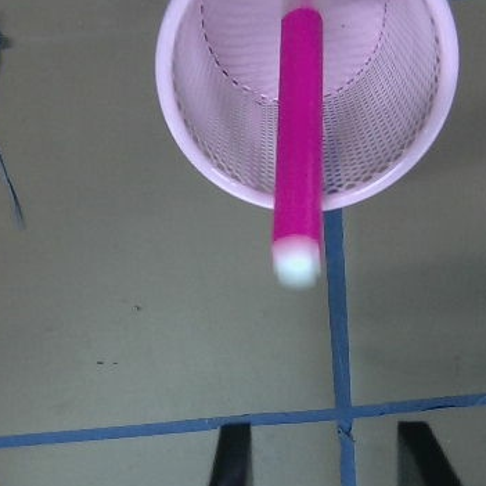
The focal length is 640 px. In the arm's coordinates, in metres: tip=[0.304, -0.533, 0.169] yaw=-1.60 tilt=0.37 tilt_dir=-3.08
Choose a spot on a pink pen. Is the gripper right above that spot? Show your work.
Pink pen: pixel (297, 233)
Spot straight below the gripper: (286, 181)
Gap right in the picture ≈ -0.003 m
Gap up in the picture ≈ 0.041 m, ignoring height (the point only appears below the landing spot because of the viewpoint)
Picture right, in the arm's axes = (cos(yaw), sin(yaw)) = (cos(-1.60), sin(-1.60)) = (-0.029, -1.000)
Picture up, in the arm's axes = (-sin(yaw), cos(yaw)) = (1.000, -0.029)
Move = gap right * picture right + gap up * picture up = -0.003 * (-0.029, -1.000) + 0.041 * (1.000, -0.029) = (0.041, 0.002) m
Target = tip + move = (0.304, -0.533) + (0.041, 0.002) = (0.345, -0.531) m
Distance to move = sqrt(0.041^2 + 0.002^2) = 0.041 m
Lined up (within 0.02 m)? 0.041 >= 0.02, so no
